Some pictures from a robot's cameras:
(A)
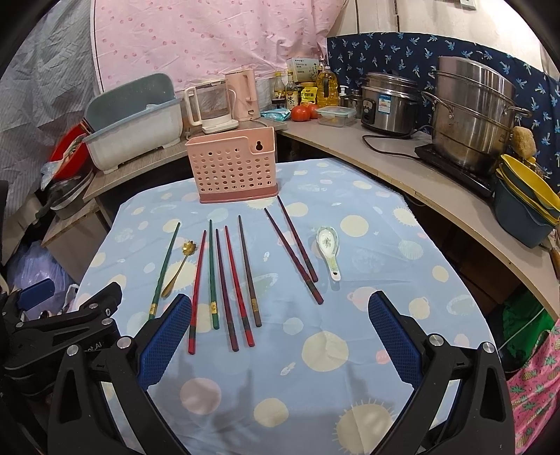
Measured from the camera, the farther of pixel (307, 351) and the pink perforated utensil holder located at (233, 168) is the pink perforated utensil holder located at (233, 168).
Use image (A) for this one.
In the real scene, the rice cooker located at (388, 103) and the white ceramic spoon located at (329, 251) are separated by 0.686 m, point to point.
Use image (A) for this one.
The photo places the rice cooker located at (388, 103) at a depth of 0.639 m.
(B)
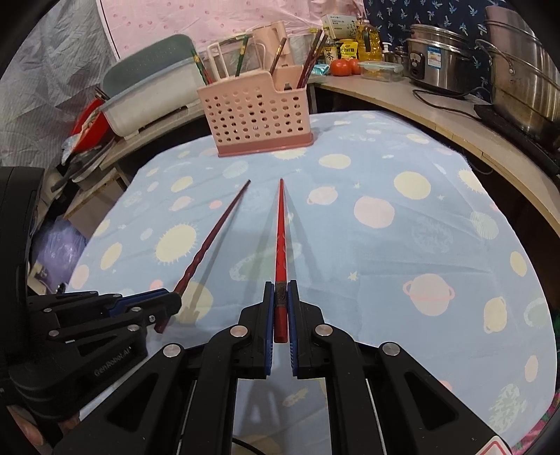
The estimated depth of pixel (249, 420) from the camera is 0.114 m.
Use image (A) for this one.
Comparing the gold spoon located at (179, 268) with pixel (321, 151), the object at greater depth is pixel (321, 151).
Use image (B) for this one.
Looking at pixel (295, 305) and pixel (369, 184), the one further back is pixel (369, 184).
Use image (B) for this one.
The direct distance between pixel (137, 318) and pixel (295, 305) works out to 0.090 m.
